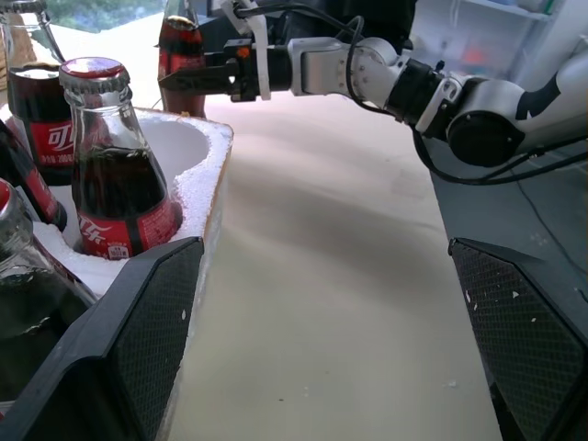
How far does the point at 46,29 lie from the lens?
0.21 metres

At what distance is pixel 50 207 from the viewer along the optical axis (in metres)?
0.20

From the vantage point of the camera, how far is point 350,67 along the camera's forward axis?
348 mm

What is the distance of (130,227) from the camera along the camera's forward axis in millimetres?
179

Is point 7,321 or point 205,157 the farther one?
point 205,157

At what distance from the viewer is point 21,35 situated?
214 mm

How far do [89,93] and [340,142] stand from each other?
1.198 ft

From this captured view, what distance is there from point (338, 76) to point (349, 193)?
0.12 metres

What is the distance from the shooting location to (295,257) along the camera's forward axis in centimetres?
31.6

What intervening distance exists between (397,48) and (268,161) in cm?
17.6

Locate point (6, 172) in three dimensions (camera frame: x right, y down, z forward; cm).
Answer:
(-13.9, -2.4, 17.3)

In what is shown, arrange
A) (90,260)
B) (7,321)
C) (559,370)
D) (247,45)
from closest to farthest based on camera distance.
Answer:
(559,370) → (7,321) → (90,260) → (247,45)

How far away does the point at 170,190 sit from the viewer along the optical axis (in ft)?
0.77

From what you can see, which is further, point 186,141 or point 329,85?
point 329,85

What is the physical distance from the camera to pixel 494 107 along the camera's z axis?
12.43 inches

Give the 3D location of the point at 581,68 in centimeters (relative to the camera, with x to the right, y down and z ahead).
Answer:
(22.7, -12.1, 28.1)

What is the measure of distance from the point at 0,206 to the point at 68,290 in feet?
0.13

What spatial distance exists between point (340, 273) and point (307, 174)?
5.44 inches

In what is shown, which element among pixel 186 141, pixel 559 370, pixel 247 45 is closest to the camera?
pixel 559 370

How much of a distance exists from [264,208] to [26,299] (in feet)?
0.83

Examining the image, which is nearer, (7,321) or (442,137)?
(7,321)

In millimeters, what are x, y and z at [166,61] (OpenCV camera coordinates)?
(-123, -156, 347)

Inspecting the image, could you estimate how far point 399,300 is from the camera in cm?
30.3
